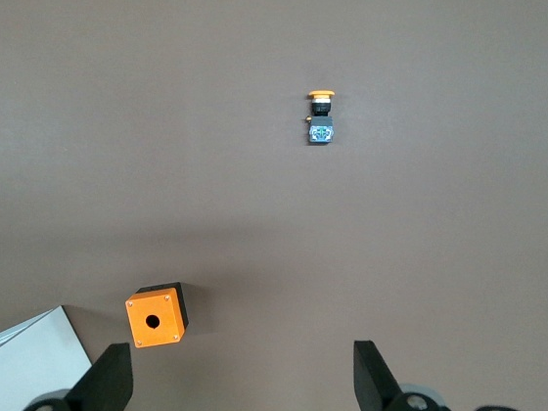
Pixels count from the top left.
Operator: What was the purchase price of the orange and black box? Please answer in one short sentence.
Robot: The price cannot be determined from the photo.
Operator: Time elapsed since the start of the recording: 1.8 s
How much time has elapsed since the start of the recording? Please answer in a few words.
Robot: 1.8 seconds
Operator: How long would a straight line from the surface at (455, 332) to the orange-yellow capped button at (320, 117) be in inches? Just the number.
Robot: 16.7
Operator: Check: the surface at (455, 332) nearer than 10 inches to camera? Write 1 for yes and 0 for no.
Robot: 0
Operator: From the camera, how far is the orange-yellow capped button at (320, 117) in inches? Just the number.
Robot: 22.6
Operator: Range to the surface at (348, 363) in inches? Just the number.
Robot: 25.4
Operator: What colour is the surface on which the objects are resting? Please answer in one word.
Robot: Grey
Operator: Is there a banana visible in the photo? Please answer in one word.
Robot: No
